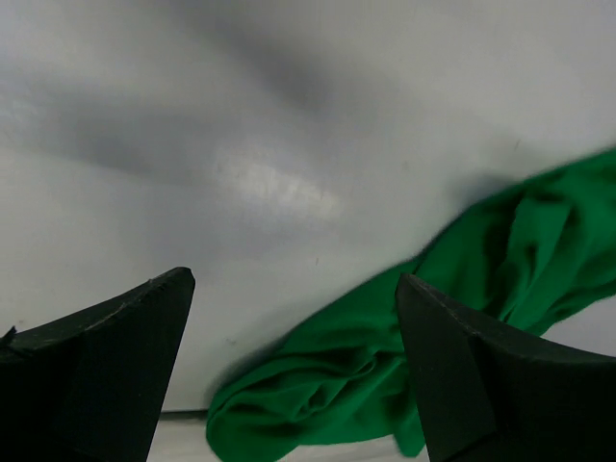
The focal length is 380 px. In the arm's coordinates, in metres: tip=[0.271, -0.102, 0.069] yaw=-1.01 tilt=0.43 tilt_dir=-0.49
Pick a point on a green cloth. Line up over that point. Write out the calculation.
Green cloth: at (526, 257)
Where the gripper would land: (255, 201)
Error right in the image ~ 0.160 m
Error up in the image ~ -0.055 m
Image right, in the arm's axes = (cos(yaw), sin(yaw)) = (cos(-1.01), sin(-1.01)) = (0.532, -0.847)
Image up, in the arm's axes = (-sin(yaw), cos(yaw)) = (0.847, 0.532)
Move = error right * image right + error up * image up = 0.160 * (0.532, -0.847) + (-0.055) * (0.847, 0.532) = (0.039, -0.165) m
Goal = tip + move = (0.271, -0.102) + (0.039, -0.165) = (0.310, -0.267) m
Length of the move = sqrt(0.039**2 + (-0.165)**2) = 0.170 m
Already lined up (within 0.02 m)? 0.170 >= 0.02, so no
